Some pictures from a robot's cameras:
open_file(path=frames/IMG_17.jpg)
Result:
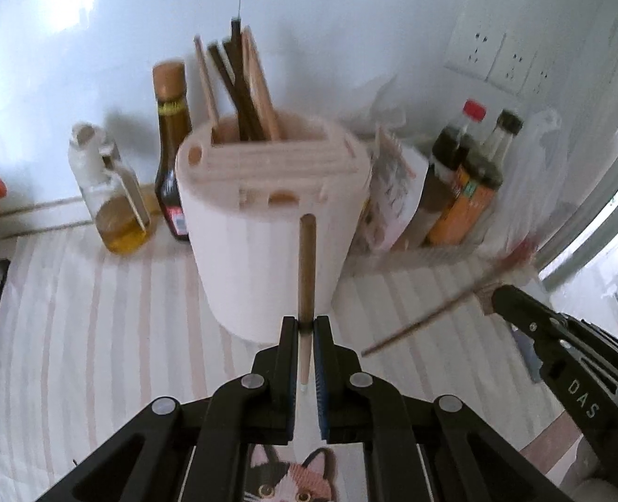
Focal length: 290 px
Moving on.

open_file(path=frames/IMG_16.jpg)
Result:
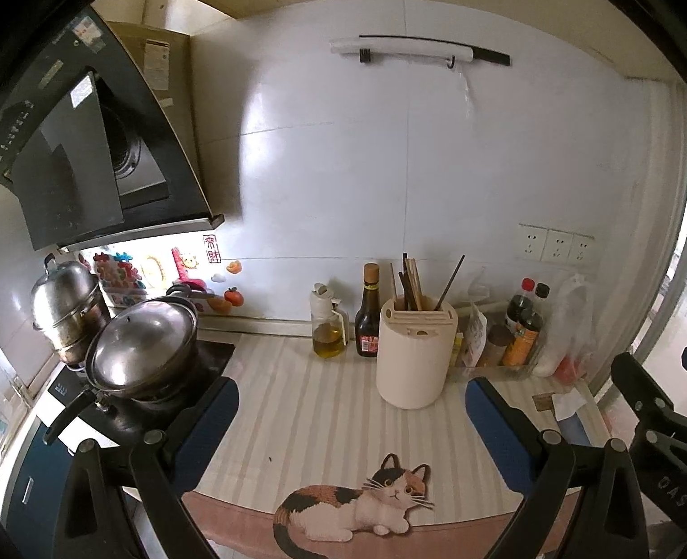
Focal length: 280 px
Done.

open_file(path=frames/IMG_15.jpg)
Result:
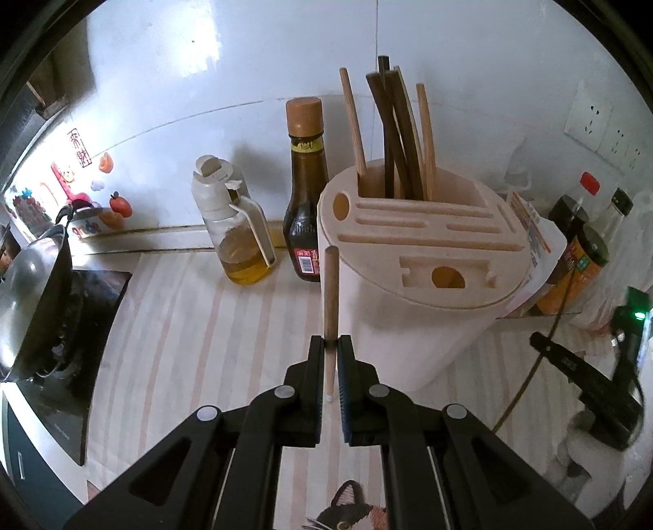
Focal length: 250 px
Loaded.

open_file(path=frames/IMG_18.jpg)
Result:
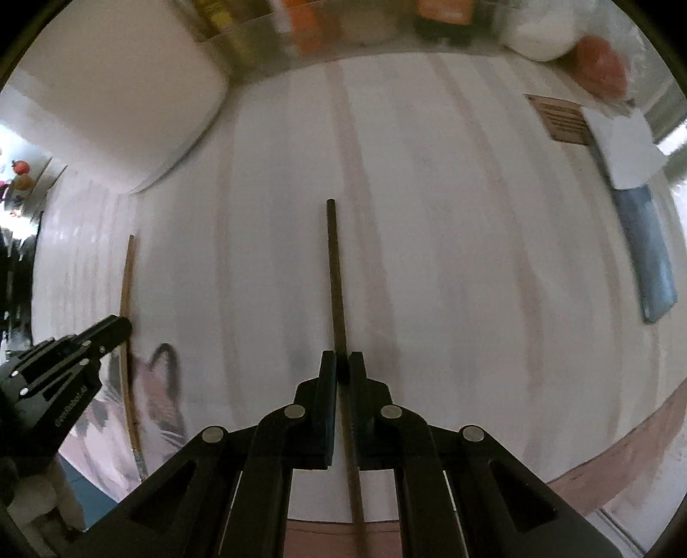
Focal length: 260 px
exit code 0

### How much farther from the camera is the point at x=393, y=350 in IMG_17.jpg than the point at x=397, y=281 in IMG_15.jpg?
22.0 cm

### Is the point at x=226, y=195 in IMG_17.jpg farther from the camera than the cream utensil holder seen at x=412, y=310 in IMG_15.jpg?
yes

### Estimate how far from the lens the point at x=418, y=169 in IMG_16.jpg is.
49.2 cm

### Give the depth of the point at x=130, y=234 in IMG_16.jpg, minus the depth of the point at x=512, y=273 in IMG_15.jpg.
41.5 cm

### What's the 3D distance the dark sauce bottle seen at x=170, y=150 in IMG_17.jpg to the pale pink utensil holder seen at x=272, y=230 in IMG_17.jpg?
18.4 cm

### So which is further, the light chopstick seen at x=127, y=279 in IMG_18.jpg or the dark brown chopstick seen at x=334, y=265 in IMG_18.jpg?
the light chopstick

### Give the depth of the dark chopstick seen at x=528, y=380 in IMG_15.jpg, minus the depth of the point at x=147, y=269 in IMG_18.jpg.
7.7 cm

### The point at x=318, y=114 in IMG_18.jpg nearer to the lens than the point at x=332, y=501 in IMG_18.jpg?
no

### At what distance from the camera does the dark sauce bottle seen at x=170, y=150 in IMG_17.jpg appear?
26.3 cm

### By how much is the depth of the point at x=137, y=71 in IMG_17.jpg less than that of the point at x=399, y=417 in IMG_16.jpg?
28.0 cm

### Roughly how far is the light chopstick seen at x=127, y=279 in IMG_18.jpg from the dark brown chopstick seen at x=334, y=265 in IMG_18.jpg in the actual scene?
18.4 cm

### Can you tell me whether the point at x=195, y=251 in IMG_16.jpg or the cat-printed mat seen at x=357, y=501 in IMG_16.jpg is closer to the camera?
the cat-printed mat seen at x=357, y=501 in IMG_16.jpg

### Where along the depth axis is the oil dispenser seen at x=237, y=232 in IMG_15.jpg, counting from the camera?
27.9 cm

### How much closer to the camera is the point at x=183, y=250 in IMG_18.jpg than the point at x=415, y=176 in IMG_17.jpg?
8.8 cm

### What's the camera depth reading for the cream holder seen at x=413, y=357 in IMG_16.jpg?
44.5 cm

